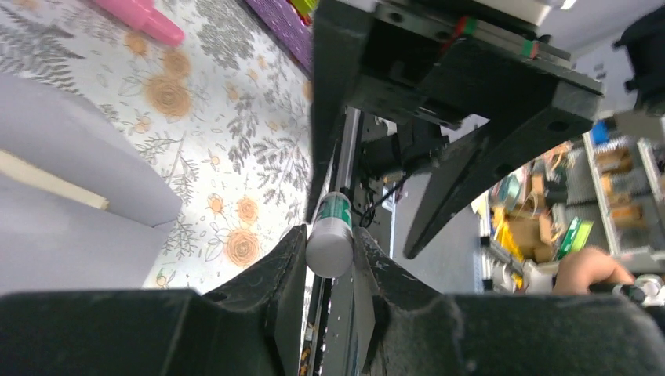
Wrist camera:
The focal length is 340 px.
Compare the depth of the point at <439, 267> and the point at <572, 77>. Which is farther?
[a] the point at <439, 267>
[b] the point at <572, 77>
a
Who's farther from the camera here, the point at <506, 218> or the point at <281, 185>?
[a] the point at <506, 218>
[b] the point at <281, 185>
a
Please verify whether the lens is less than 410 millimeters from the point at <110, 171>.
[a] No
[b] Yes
b
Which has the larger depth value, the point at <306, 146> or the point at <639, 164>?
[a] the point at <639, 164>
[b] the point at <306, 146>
a
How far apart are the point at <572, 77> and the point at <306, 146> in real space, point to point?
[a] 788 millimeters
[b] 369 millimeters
b
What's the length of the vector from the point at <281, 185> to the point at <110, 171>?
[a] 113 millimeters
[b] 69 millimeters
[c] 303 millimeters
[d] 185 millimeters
d
